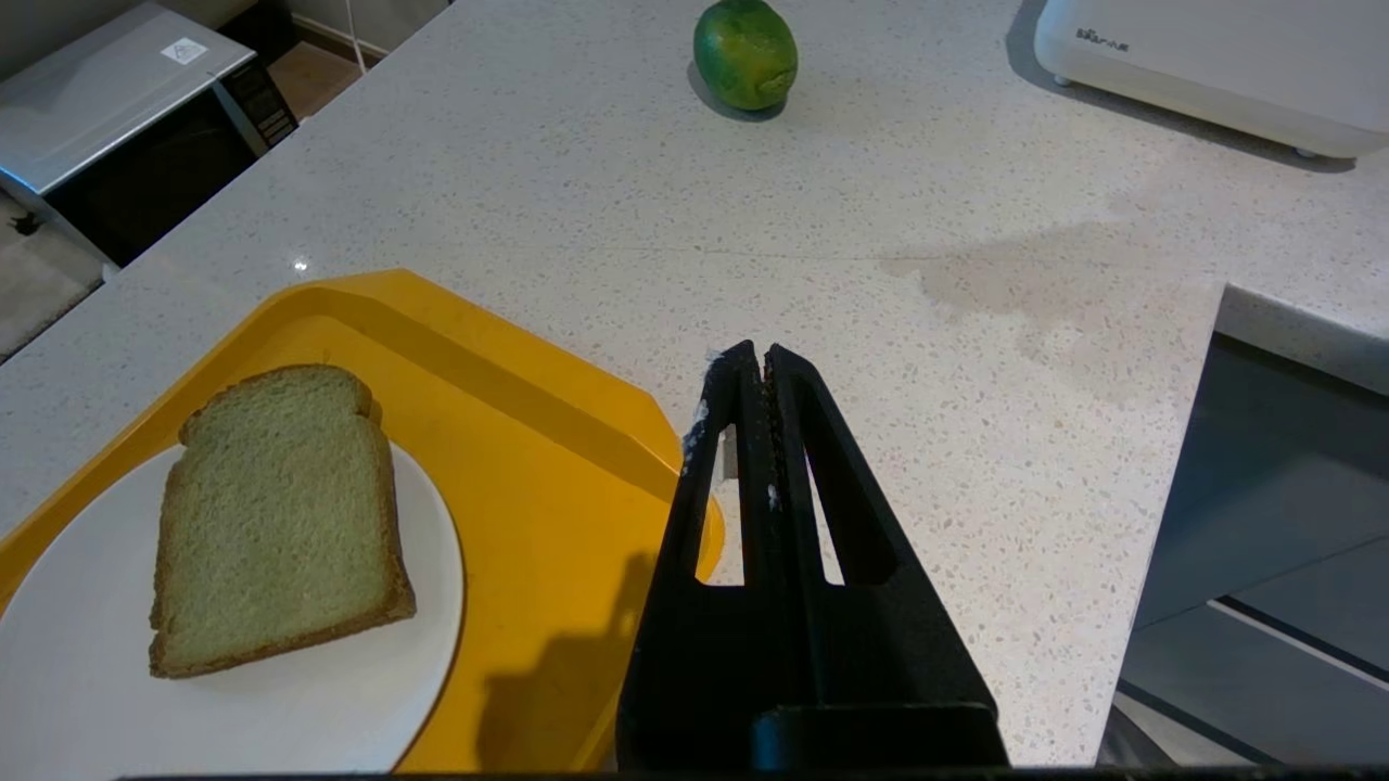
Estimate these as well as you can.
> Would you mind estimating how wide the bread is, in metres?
Around 0.11 m across.
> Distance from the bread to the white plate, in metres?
Around 0.11 m, point to point.
